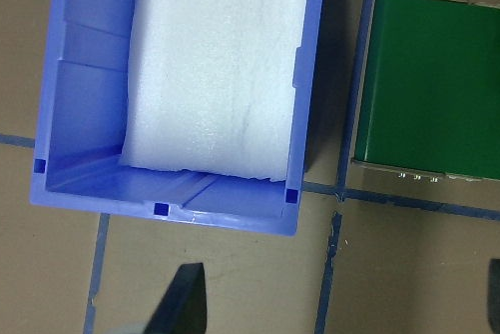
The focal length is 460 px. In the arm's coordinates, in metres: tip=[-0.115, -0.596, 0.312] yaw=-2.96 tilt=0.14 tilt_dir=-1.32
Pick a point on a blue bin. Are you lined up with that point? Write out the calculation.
Blue bin: pixel (79, 174)
Where the gripper would land: (325, 170)
Gap right in the image ≈ -0.208 m
Gap up in the image ≈ 0.011 m
Image right, in the arm's axes = (cos(yaw), sin(yaw)) = (cos(-2.96), sin(-2.96)) = (-0.984, -0.181)
Image up, in the arm's axes = (-sin(yaw), cos(yaw)) = (0.181, -0.984)
Move = gap right × image right + gap up × image up = -0.208 × (-0.984, -0.181) + 0.011 × (0.181, -0.984) = (0.207, 0.027) m
Target = tip + move = (-0.115, -0.596) + (0.207, 0.027) = (0.092, -0.569) m
Length of the move = √(0.207² + 0.027²) = 0.209 m
Lined up (within 0.02 m)? 0.209 ≥ 0.02, so no
